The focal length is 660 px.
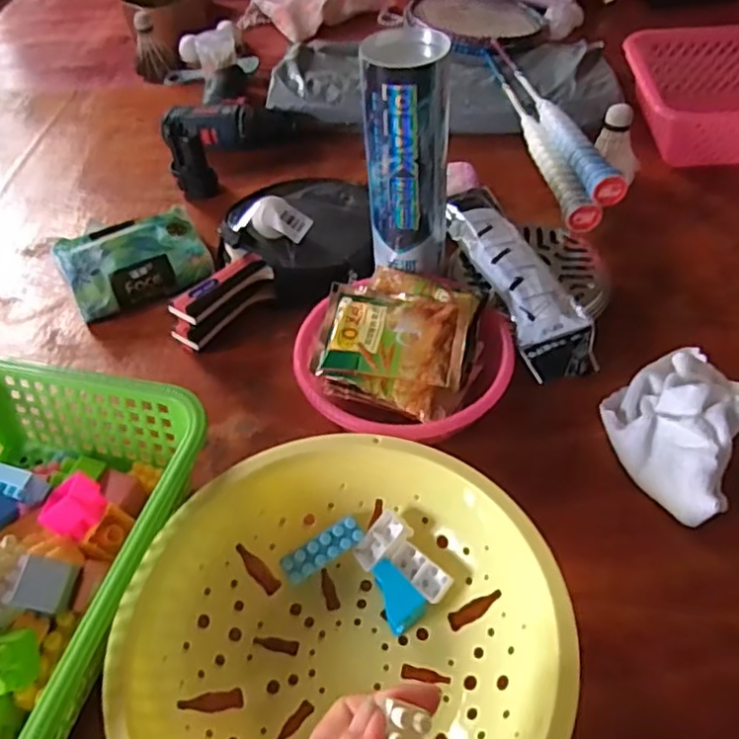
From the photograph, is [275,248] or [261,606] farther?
[275,248]

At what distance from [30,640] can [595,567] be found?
0.35 meters

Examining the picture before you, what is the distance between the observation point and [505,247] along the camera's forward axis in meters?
0.58

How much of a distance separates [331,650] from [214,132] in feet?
2.08

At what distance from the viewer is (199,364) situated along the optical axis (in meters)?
0.59

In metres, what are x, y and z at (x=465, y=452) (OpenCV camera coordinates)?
(0.074, 0.064, 0.504)

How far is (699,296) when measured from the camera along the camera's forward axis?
60.3 cm

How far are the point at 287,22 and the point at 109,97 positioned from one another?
1.002 feet

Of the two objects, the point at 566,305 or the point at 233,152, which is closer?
the point at 566,305

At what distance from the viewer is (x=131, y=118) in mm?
915

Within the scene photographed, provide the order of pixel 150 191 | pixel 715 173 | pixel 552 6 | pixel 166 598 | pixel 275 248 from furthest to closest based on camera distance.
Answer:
pixel 552 6, pixel 150 191, pixel 715 173, pixel 275 248, pixel 166 598

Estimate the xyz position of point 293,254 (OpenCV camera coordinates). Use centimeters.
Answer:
(-7.0, -10.7, 60.7)

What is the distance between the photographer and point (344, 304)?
0.53 metres

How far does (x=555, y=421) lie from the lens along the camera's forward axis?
20.41 inches

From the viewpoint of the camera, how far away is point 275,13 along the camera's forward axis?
1.06 meters

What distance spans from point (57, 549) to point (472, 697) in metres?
0.28

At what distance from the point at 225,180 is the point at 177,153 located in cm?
7.9

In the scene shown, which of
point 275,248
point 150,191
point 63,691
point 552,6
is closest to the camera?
point 63,691

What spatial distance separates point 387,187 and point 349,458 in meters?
0.22

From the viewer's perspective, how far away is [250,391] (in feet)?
1.87

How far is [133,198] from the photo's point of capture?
0.79m

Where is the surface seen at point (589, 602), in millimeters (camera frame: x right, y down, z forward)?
(141, 149, 420)

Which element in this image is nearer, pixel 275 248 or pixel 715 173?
pixel 275 248
